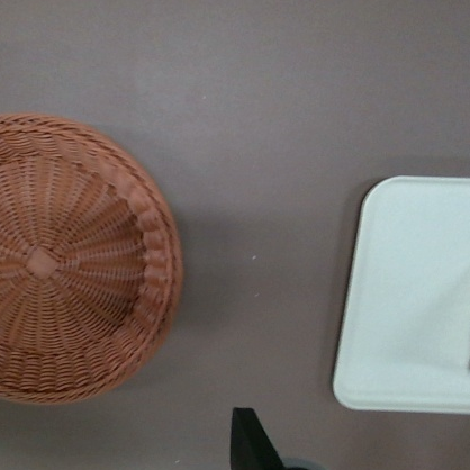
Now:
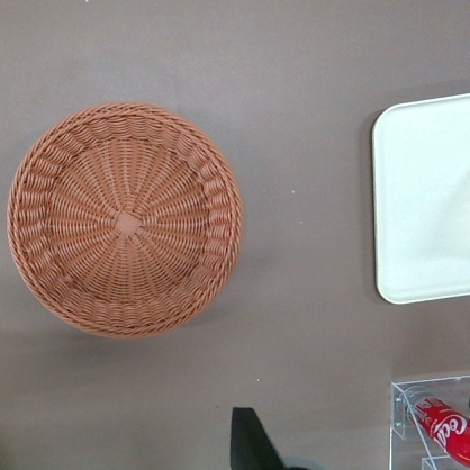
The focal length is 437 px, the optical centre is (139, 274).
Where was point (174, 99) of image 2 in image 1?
[124, 118]
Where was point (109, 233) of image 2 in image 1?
[19, 271]
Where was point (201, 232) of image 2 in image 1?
[133, 288]
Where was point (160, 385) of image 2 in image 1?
[62, 449]
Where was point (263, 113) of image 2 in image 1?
[233, 155]
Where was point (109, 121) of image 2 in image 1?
[31, 136]
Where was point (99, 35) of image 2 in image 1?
[38, 18]
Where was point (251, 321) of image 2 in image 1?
[179, 396]
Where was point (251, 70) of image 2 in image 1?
[226, 99]
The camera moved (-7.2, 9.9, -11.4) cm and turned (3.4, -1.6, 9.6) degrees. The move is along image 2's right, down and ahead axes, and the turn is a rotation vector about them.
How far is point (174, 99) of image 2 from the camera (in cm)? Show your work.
Match in image 1: (124, 118)
Lens distortion: small
Corrected for the turn = (124, 118) rotated by (-3.4, 1.6, -9.6) degrees = (113, 150)
Disparity in x = 113 − 174 = -61 px
Pixels from centre = 113 − 139 = -26 px
Depth = (focal length × move right − pixels from centre × move ahead) ÷ disparity = (437 × (-7.2) − (-26) × (-11.4)) ÷ (-61) = (-3146.4 − 296.4) ÷ (-61) = -3442.8 ÷ (-61) = 56.4 cm
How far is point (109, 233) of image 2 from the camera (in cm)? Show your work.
Match in image 1: (19, 271)
Lens distortion: small
Corrected for the turn = (19, 271) rotated by (-3.4, 1.6, -9.6) degrees = (35, 316)
Disparity in y = 316 − 233 = 83 px
Pixels from centre = 316 − 274 = 42 px
Depth = (focal length × move down − pixels from centre × move ahead) ÷ disparity = (437 × 9.9 − 42 × (-11.4)) ÷ 83 = (4326.3 − (-478.8)) ÷ 83 = 4805.1 ÷ 83 = 57.9 cm
